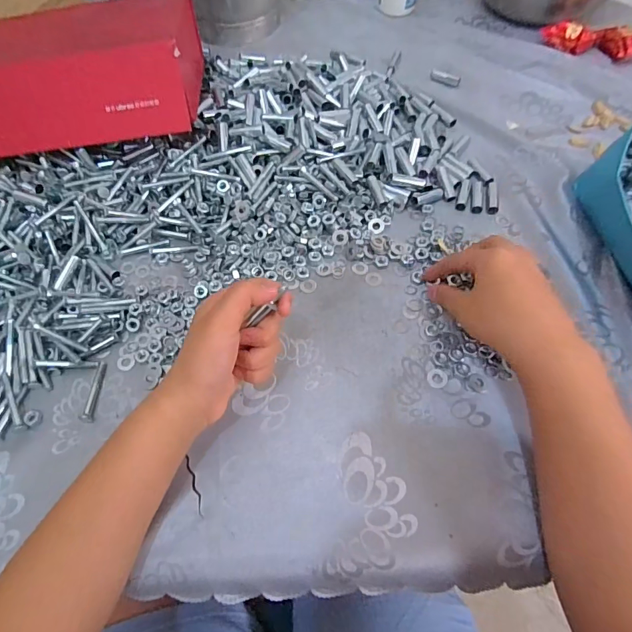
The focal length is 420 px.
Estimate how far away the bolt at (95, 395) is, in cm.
36.5
